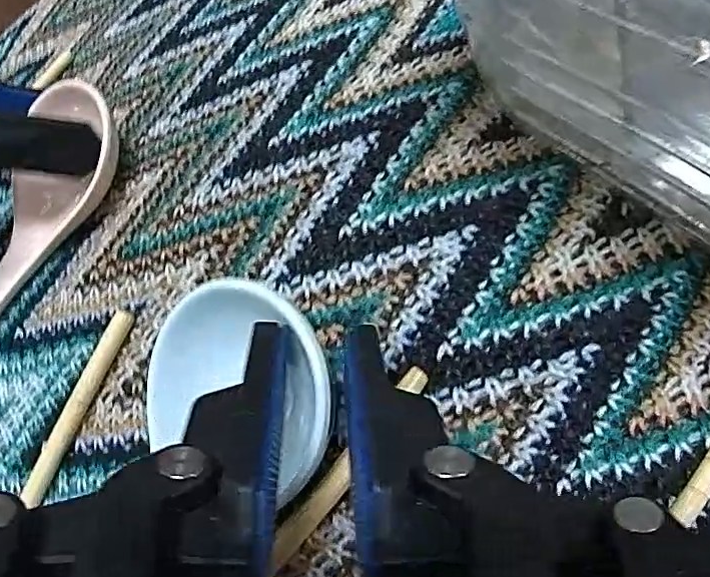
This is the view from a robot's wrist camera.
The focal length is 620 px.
Between the surface at (258, 114) and the surface at (537, 279), the greater distance from the camera belongs to the surface at (258, 114).
Going straight from the surface at (230, 74) to the surface at (537, 279) covers 116 millimeters.
The z-distance from the camera to the surface at (24, 144) is 160 millimeters.
As far as I can tell, the surface at (230, 74) is 182 millimeters from the camera.
Looking at the surface at (341, 554) and the surface at (77, 64), what sits nearer the lens is the surface at (341, 554).
Measured in 3D, the distance from the surface at (258, 114) to the surface at (24, 144) is 71 millimeters.
Measured from the camera, the surface at (114, 429) is 140 millimeters away.
